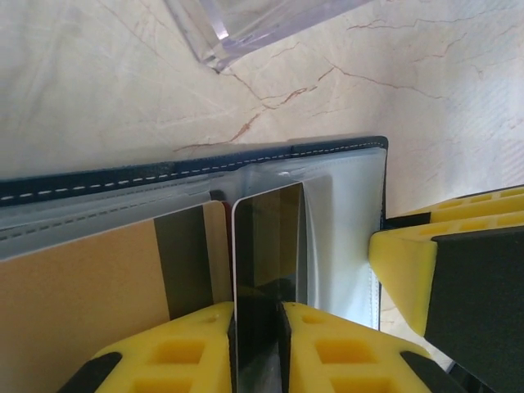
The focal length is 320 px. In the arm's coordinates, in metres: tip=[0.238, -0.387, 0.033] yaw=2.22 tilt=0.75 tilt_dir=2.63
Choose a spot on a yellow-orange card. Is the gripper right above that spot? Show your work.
Yellow-orange card: at (82, 295)
Going straight down, the gripper lands at: (260, 319)
Offset right in the picture ≈ -0.044 m
Offset up in the picture ≈ 0.021 m
Picture right, in the arm's axes = (cos(yaw), sin(yaw)) = (cos(2.22), sin(2.22)) = (-0.605, 0.797)
Picture up, in the arm's axes = (-sin(yaw), cos(yaw)) = (-0.797, -0.605)
Move = offset right * picture right + offset up * picture up = -0.044 * (-0.605, 0.797) + 0.021 * (-0.797, -0.605) = (0.010, -0.048) m
New position = tip + move = (0.238, -0.387) + (0.010, -0.048) = (0.248, -0.435) m
Distance to move = sqrt(0.010^2 + (-0.048)^2) = 0.049 m
Lined up (within 0.02 m)? 0.049 >= 0.02, so no
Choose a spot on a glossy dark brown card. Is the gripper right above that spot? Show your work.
Glossy dark brown card: at (268, 237)
Going straight down, the gripper lands at: (260, 319)
Offset right in the picture ≈ 0.004 m
Offset up in the picture ≈ 0.023 m
Picture right, in the arm's axes = (cos(yaw), sin(yaw)) = (cos(2.22), sin(2.22)) = (-0.605, 0.797)
Picture up, in the arm's axes = (-sin(yaw), cos(yaw)) = (-0.797, -0.605)
Move = offset right * picture right + offset up * picture up = 0.004 * (-0.605, 0.797) + 0.023 * (-0.797, -0.605) = (-0.021, -0.011) m
New position = tip + move = (0.238, -0.387) + (-0.021, -0.011) = (0.217, -0.398) m
Distance to move = sqrt((-0.021)^2 + (-0.011)^2) = 0.024 m
Lined up (within 0.02 m)? 0.024 >= 0.02, so no
